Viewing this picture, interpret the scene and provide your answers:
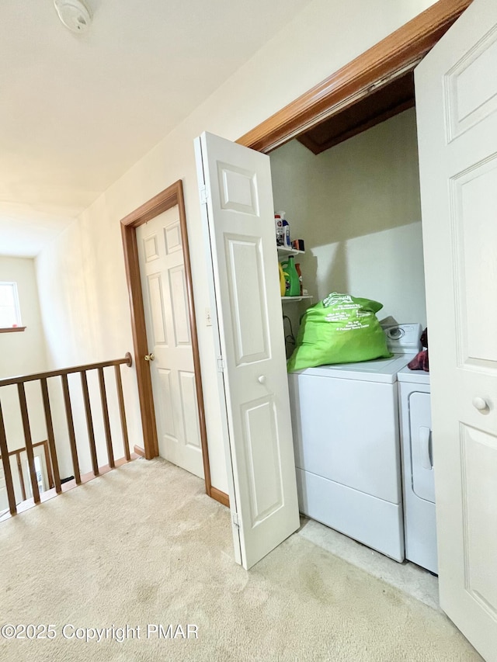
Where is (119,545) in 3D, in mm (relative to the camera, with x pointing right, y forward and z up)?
(-711, 1613, -1190)

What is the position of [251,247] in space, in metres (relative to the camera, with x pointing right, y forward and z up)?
(0.01, 1.38, 0.40)

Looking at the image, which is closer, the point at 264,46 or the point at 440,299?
the point at 440,299

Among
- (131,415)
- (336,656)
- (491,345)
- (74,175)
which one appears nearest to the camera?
(491,345)

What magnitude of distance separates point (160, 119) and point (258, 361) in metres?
1.62

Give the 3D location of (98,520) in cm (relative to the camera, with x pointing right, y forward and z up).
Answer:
(-95, 185, -120)

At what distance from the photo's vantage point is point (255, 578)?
133 centimetres

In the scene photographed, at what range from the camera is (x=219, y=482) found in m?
1.94

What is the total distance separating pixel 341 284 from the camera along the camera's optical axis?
2.15 m

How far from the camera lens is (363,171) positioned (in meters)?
2.00

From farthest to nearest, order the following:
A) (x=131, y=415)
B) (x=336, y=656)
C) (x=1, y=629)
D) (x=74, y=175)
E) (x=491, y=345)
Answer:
(x=131, y=415) > (x=74, y=175) > (x=1, y=629) > (x=336, y=656) > (x=491, y=345)

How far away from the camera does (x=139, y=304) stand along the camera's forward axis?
2525mm

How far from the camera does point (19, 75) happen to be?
137 centimetres

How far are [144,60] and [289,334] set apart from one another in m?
1.65

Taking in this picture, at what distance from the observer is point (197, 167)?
4.05 ft

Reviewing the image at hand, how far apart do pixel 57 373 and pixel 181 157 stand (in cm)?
183

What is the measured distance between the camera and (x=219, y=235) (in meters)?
1.24

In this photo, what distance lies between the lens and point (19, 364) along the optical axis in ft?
14.5

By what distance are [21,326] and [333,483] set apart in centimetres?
498

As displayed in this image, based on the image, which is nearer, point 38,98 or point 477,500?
point 477,500

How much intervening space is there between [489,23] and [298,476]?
75.5 inches

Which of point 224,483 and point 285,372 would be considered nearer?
point 285,372

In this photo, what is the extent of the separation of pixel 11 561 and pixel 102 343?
188 centimetres
